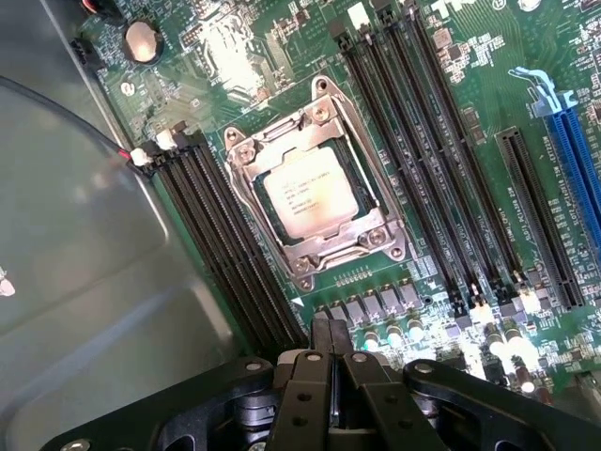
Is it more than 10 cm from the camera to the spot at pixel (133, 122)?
Yes.

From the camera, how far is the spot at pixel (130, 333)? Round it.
18 cm.

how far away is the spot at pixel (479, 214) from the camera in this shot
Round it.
18 cm.

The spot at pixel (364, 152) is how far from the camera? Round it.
19 cm.

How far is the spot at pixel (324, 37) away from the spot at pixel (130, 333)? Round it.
17 cm.

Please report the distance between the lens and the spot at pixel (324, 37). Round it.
18 cm.

